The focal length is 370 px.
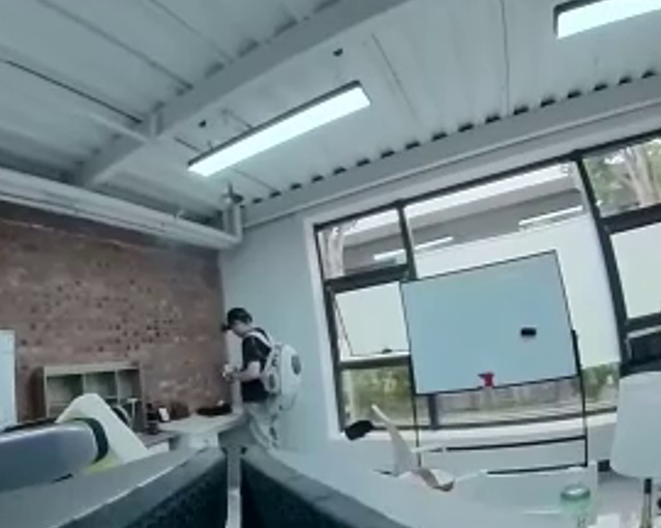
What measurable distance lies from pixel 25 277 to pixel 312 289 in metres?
2.666

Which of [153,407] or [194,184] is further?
[194,184]

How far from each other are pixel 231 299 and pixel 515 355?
291.4 cm

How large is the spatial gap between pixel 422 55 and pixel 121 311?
2989mm

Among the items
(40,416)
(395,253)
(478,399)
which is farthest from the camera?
(395,253)

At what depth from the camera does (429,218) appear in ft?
12.291

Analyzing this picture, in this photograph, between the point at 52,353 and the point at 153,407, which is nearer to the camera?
the point at 52,353

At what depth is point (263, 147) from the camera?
221.6 cm

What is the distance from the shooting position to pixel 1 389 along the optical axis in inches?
52.58

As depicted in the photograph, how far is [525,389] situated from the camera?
3.171 m

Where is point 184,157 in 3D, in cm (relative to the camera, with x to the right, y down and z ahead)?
(-116.2, -89.8, 284.3)

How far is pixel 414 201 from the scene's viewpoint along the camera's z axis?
150.25 inches

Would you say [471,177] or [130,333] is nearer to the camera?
[130,333]

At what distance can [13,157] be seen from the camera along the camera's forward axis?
2.127 m

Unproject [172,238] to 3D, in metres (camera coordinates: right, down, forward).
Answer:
(-1.604, -0.278, 3.584)

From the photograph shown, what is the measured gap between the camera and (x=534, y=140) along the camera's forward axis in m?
3.133

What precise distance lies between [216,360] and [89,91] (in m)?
2.967

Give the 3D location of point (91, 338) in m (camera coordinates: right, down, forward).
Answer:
(-1.866, 0.600, 2.505)

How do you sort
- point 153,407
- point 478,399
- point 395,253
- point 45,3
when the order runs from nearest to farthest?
point 45,3, point 153,407, point 478,399, point 395,253

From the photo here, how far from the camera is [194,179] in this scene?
3.260 metres

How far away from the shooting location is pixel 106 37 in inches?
59.16

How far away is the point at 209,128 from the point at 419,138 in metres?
1.810

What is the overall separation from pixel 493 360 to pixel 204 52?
110.36 inches
